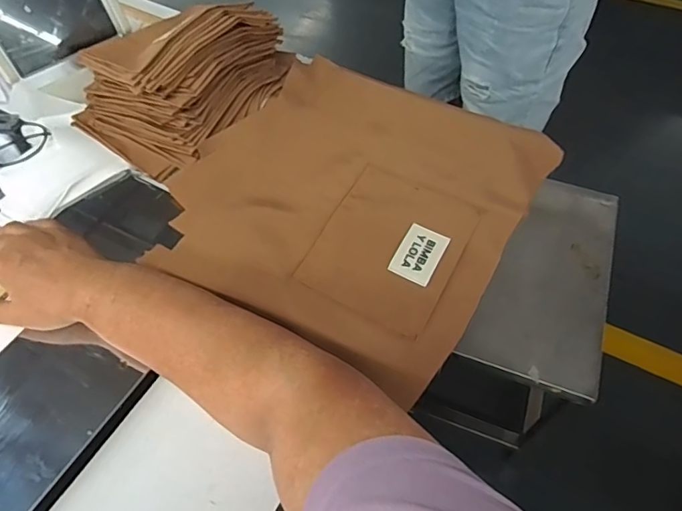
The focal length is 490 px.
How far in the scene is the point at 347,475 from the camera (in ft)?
0.847

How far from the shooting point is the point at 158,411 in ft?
1.363

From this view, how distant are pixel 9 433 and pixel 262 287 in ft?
0.764

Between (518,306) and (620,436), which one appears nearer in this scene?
(518,306)

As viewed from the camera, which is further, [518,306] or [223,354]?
[518,306]

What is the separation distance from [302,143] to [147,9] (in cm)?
38.5

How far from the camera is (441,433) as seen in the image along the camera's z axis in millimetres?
1312

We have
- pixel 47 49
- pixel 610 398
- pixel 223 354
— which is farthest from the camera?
pixel 610 398

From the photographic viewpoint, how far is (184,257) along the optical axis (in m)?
0.486

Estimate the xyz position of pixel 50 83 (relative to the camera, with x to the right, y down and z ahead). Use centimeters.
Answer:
(-35.2, -20.8, 59.8)

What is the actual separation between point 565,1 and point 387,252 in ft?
1.859

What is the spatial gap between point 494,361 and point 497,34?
1.842 ft

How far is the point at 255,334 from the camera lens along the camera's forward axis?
365 millimetres

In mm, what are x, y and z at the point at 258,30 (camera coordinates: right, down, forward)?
(-93, -254, 557)

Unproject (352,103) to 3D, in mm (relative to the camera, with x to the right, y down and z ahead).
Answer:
(14, -188, 609)

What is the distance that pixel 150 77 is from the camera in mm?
506

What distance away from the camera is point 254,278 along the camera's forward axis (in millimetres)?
480

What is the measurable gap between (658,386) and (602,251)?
15.19 inches

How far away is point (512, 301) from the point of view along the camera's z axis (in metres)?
0.870

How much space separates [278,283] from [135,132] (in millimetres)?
243

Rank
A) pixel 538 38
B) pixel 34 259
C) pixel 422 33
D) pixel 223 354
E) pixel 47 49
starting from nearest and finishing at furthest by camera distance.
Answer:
pixel 223 354 → pixel 34 259 → pixel 47 49 → pixel 538 38 → pixel 422 33

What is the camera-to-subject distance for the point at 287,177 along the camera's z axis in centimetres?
55.5
